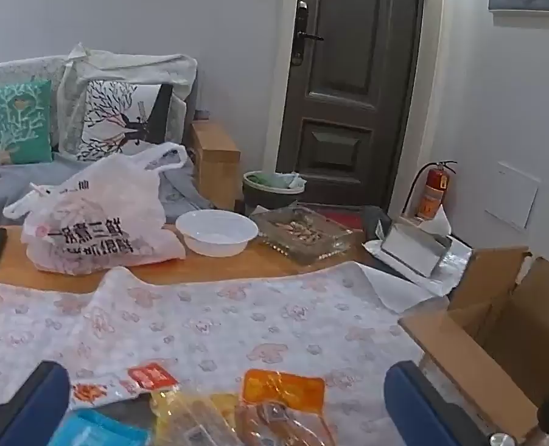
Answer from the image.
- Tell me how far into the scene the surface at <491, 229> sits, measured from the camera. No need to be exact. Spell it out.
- one hundred seventy-nine centimetres
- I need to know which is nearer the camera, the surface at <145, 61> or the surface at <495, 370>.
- the surface at <495, 370>
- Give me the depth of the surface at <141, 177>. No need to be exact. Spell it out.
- forty-eight centimetres
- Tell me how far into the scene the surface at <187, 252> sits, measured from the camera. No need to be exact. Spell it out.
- sixty-one centimetres
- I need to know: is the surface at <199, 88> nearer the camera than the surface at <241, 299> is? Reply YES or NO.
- NO
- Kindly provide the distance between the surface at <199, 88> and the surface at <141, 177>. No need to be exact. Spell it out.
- one hundred thirty-five centimetres
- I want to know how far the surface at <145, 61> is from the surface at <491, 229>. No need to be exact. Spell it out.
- one hundred ninety-three centimetres
